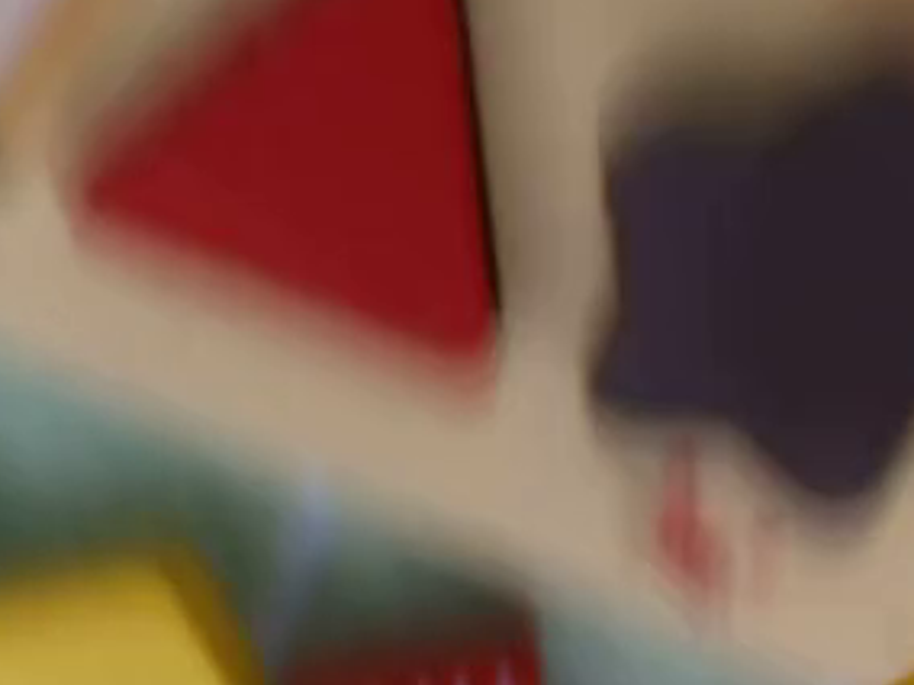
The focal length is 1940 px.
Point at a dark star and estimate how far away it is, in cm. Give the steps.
Position in the image: (802, 287)
Edges: (688, 88), (887, 474)
Size in the image = sqrt((887 - 688)^2 + (474 - 88)^2) = 434 px
Physical size: about 3.6 cm
Depth = focal length * physical size / size in the image = 1940 * 3.6 / 434 = 16.1 cm
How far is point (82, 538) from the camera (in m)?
0.184
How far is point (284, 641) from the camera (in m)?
0.183
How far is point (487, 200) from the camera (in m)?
0.169
